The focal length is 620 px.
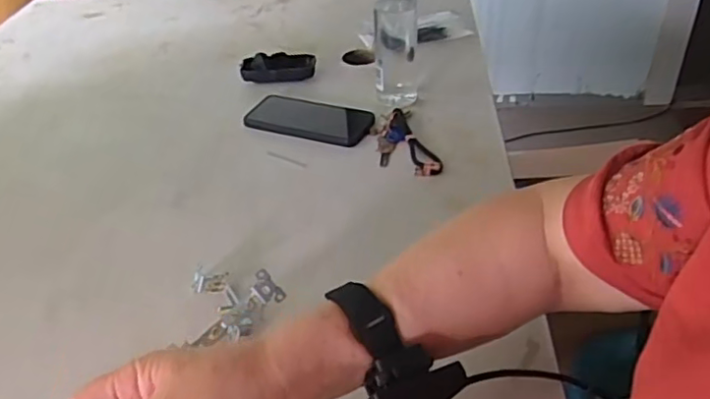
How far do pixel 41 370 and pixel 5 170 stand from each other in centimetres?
35.6

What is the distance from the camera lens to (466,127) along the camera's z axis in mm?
811

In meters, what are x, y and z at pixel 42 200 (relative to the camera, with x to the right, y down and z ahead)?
(-0.374, 0.002, 0.737)

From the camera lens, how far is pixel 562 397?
18.65 inches

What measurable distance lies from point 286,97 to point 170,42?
353 mm

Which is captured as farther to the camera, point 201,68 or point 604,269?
point 201,68

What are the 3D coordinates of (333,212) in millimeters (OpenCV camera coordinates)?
(-24, 15, 688)

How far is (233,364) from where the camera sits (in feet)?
1.207

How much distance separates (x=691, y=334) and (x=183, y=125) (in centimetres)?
73.0

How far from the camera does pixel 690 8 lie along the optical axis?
7.721ft

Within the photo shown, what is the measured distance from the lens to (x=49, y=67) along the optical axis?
1.056 metres

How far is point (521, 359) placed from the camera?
516 millimetres

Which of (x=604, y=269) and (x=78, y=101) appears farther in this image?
(x=78, y=101)

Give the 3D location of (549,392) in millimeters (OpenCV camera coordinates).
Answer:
(150, 149, 476)

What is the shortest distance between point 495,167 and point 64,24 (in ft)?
3.104

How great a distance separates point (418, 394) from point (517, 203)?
0.155 m

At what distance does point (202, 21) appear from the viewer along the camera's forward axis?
1.208 m

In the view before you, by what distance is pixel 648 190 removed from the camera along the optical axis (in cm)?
34.7

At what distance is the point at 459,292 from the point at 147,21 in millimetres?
1014

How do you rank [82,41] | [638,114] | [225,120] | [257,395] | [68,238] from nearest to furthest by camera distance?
1. [257,395]
2. [68,238]
3. [225,120]
4. [82,41]
5. [638,114]

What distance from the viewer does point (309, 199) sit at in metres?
0.707

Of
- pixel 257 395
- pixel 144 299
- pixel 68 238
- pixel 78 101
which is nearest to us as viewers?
pixel 257 395

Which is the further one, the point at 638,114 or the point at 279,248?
the point at 638,114
